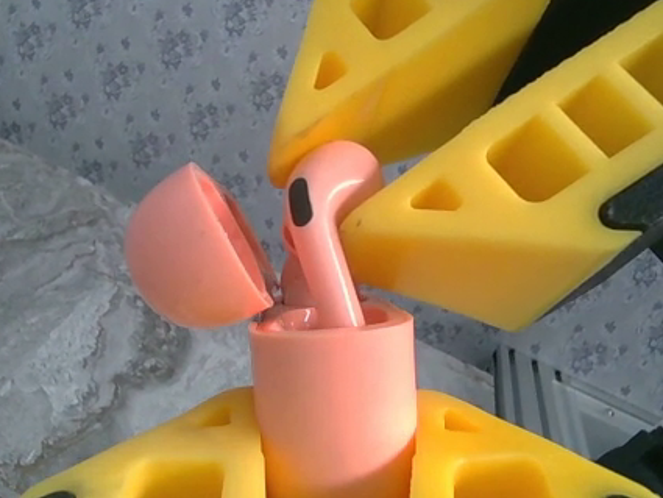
- farther item, the point at x=61, y=49 vs the charging case near x=336, y=419: The point at x=61, y=49
- the charging case near x=336, y=419 to the pink earbud near x=328, y=238 dist: 0.02 m
- the pink earbud near x=328, y=238 distance to camera: 0.08 m
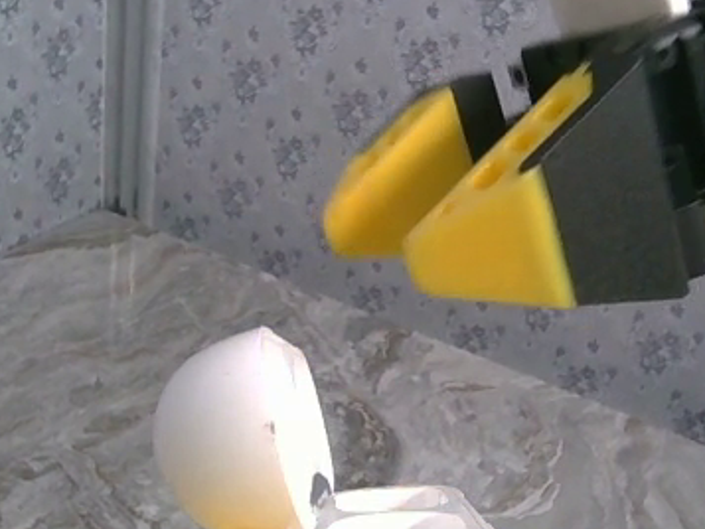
- farther item, the point at x=237, y=297 vs the point at x=226, y=508: The point at x=237, y=297
- the point at x=587, y=496 to the point at x=93, y=239 dist: 0.52 m
- the point at x=587, y=496 distance to camera: 0.57 m
